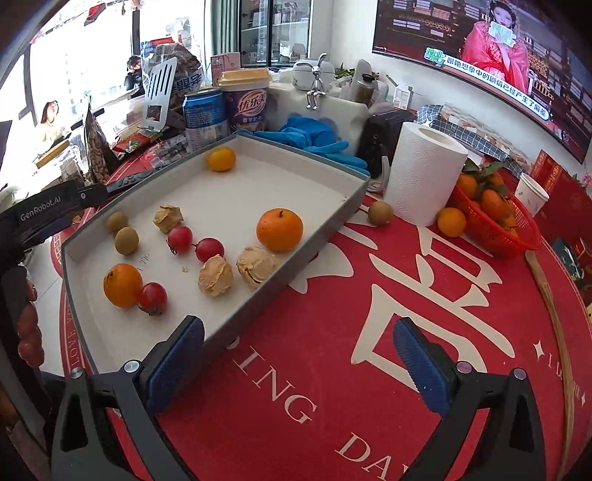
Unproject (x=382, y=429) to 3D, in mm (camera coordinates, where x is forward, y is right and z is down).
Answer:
(106, 54, 112)

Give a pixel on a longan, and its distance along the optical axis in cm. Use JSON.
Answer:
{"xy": [380, 213], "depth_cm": 21.4}

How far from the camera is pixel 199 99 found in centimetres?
23.0

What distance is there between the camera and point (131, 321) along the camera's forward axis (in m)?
0.140

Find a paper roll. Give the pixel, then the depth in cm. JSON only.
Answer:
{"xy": [422, 178], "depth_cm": 19.7}

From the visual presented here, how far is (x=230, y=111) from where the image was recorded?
27.8 cm

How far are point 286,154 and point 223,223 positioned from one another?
0.124 meters

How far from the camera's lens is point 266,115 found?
1.069 ft

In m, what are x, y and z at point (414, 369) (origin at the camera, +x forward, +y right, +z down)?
(0.081, 0.051, 0.051)

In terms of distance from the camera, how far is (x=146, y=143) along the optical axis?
0.349 m

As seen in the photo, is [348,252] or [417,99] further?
[417,99]

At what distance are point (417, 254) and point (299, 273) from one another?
121 millimetres

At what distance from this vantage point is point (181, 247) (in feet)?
0.580

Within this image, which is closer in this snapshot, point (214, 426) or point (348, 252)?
point (214, 426)

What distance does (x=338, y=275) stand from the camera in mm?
186

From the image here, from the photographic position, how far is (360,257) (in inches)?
7.88

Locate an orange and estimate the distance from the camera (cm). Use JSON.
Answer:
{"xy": [451, 221], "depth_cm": 20.8}

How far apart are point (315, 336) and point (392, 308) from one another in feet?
0.219

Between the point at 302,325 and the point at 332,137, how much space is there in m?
0.242

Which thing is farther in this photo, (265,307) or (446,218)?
(446,218)
